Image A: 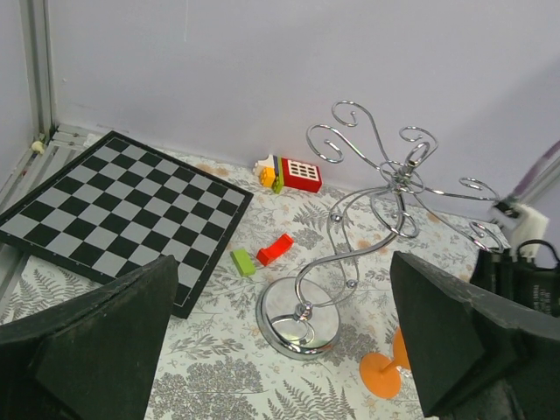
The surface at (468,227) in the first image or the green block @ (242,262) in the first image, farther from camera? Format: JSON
{"answer": "surface at (468,227) in the first image"}
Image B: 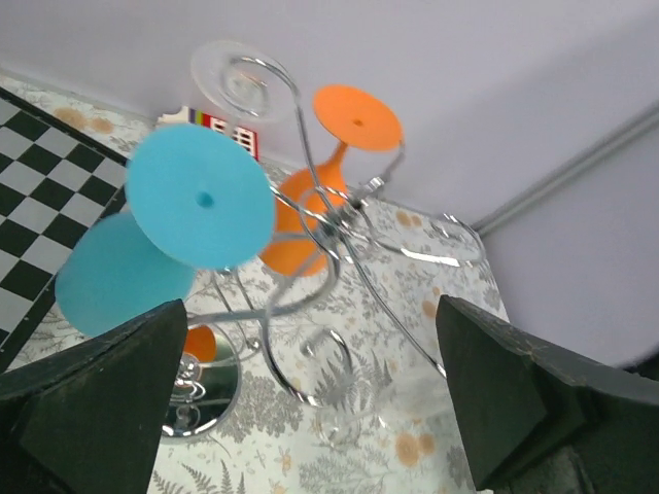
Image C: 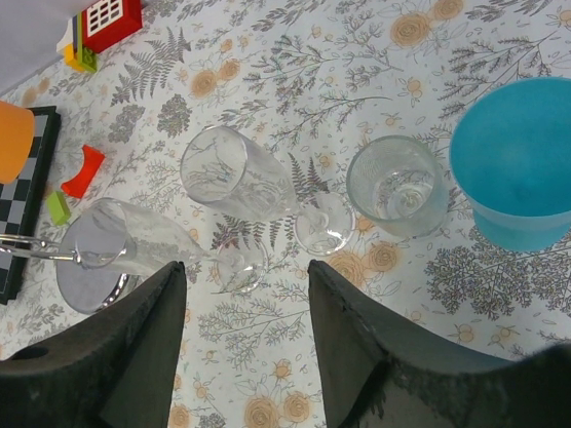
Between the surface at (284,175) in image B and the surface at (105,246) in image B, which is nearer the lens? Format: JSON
{"answer": "surface at (105,246) in image B"}
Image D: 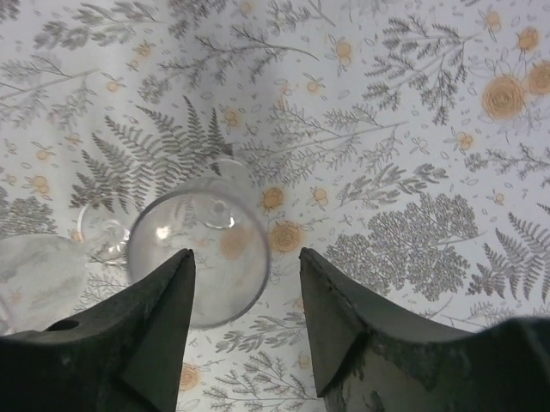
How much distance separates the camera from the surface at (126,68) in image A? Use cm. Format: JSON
{"answer_cm": 71.0}
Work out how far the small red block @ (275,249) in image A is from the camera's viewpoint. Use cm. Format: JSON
{"answer_cm": 70.3}
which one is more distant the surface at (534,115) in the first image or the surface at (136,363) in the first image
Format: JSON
{"answer": "surface at (534,115) in the first image"}
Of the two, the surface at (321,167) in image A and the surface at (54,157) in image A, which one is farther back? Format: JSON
{"answer": "surface at (321,167) in image A"}
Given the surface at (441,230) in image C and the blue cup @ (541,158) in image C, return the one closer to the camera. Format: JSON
{"answer": "blue cup @ (541,158) in image C"}
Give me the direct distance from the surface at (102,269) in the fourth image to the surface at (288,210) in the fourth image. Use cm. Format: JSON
{"answer_cm": 18.2}
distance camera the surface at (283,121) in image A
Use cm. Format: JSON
{"answer_cm": 81.5}
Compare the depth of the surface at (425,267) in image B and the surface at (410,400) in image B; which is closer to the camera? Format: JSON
{"answer": "surface at (410,400) in image B"}
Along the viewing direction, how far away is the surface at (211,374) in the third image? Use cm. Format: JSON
{"answer_cm": 48.8}
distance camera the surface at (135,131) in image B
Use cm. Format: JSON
{"answer_cm": 63.7}
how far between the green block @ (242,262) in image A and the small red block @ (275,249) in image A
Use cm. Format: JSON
{"answer_cm": 7.2}
